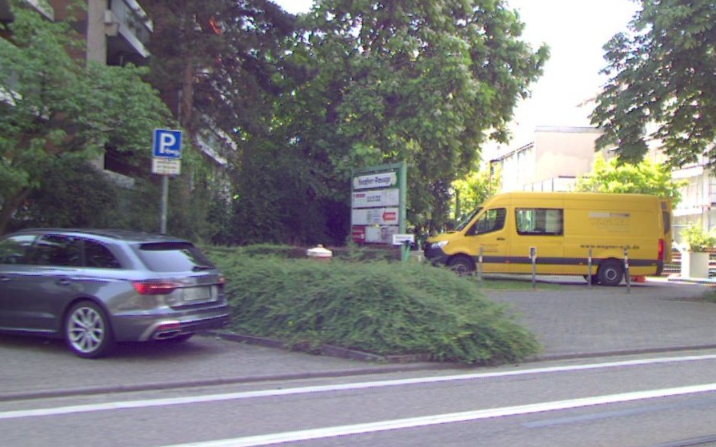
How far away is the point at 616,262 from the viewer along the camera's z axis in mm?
22320

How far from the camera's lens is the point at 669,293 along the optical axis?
59.4ft

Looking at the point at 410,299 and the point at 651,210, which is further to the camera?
the point at 651,210

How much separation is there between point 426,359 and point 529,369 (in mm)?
1270

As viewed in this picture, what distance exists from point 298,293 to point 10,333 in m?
3.69

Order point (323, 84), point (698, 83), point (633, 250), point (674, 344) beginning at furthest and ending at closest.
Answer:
point (323, 84)
point (633, 250)
point (698, 83)
point (674, 344)

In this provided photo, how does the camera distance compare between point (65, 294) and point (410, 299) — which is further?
point (410, 299)

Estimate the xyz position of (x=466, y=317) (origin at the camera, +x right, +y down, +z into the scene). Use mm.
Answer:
(1400, 1169, 10136)

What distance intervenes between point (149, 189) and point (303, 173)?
4496mm

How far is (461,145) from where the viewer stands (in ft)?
89.8

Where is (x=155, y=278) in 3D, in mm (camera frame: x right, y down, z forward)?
(-2293, 604, 9016)

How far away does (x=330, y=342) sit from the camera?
9.86 m

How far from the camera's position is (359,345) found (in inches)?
375

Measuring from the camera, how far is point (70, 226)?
17930 mm

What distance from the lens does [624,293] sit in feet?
58.2

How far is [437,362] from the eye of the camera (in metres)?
9.47

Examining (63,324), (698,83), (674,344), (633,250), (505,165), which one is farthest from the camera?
(505,165)

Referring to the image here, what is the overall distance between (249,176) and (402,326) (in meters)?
14.4

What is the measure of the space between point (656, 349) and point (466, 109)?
17.6 meters

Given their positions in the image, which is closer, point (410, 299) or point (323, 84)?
point (410, 299)

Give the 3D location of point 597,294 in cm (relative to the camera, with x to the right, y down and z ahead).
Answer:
(532, 152, 1732)

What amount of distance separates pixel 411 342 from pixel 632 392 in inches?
114

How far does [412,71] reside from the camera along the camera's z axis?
23816 mm
